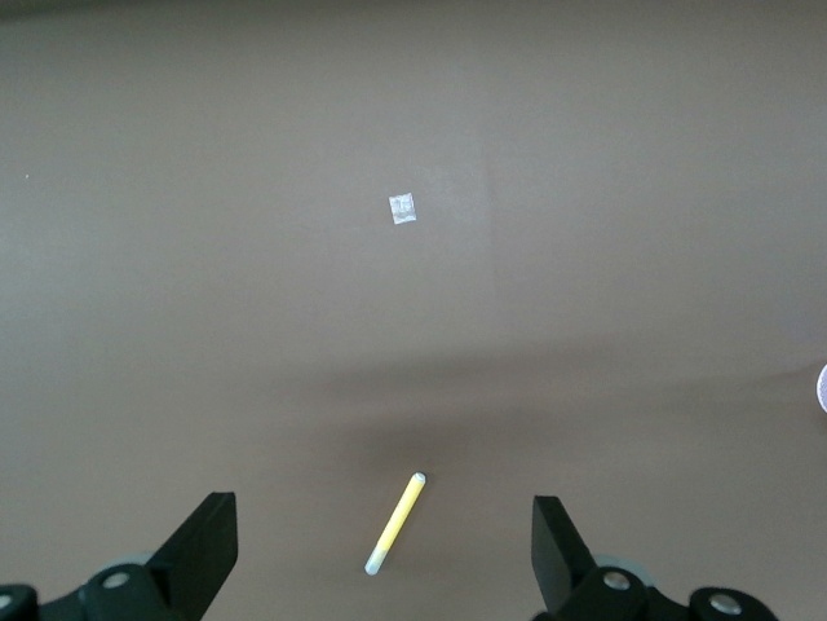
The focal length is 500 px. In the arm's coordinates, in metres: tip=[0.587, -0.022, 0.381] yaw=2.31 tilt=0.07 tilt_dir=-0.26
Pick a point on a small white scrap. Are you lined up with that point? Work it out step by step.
Small white scrap: pixel (403, 212)
Going straight down, the gripper lands at: (429, 327)
Gap right in the picture ≈ -0.026 m
Gap up in the picture ≈ 0.125 m
Picture right, in the arm's axes = (cos(yaw), sin(yaw)) = (cos(2.31), sin(2.31)) = (-0.674, 0.739)
Picture up, in the arm's axes = (-sin(yaw), cos(yaw)) = (-0.739, -0.674)
Move = gap right * picture right + gap up * picture up = -0.026 * (-0.674, 0.739) + 0.125 * (-0.739, -0.674) = (-0.075, -0.103) m
New position = tip + move = (0.587, -0.022) + (-0.075, -0.103) = (0.512, -0.125) m
Distance to move = sqrt((-0.075)^2 + (-0.103)^2) = 0.127 m
Lined up (within 0.02 m)? 0.127 >= 0.02, so no
